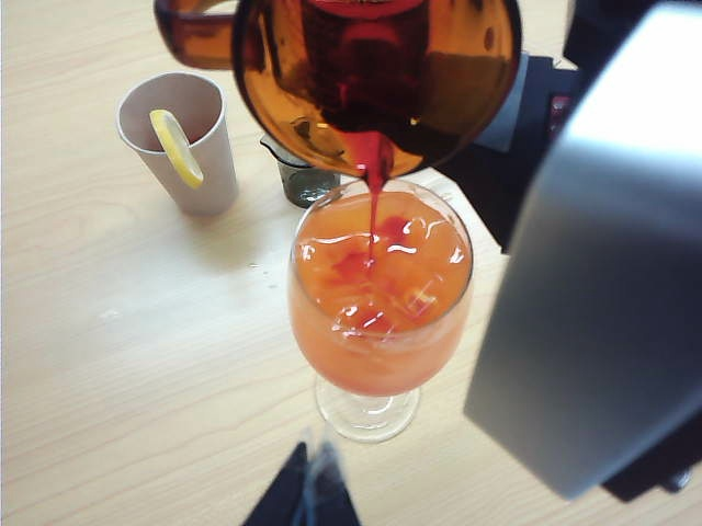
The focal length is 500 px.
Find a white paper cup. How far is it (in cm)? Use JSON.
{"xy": [189, 95], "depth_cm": 37.3}
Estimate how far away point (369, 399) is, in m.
0.344
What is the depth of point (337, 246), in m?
0.175
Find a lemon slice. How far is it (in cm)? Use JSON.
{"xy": [169, 132], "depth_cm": 30.2}
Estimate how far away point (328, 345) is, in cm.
17.2
